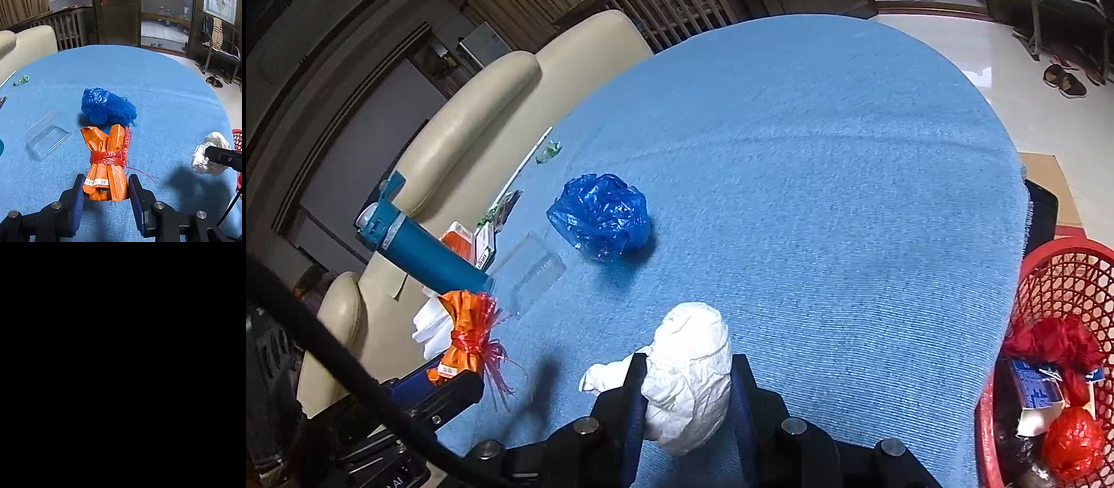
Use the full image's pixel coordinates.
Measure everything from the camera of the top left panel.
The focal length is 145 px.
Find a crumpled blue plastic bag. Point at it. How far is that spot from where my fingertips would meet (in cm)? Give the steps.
Where the fingertips would meet: pixel (105, 178), depth ≈ 13.1 cm
Crumpled blue plastic bag: pixel (107, 106), depth ≈ 23.7 cm
Ahead = object depth - fingertip depth = 23.7 - 13.1 = 10.6 cm
Right of the fingertips ≈ 0.3 cm
Down from the fingertips ≈ -9.2 cm
Distance = √(ahead² + right² + down²) = √(10.6² + 0.3² + (-9.2)²) = 14.0 cm
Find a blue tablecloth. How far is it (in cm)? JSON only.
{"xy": [165, 102], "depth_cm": 31.3}
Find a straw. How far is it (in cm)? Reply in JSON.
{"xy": [0, 86], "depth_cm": 45.9}
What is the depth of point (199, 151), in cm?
14.3
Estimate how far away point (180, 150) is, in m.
0.233
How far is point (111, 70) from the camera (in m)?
0.424
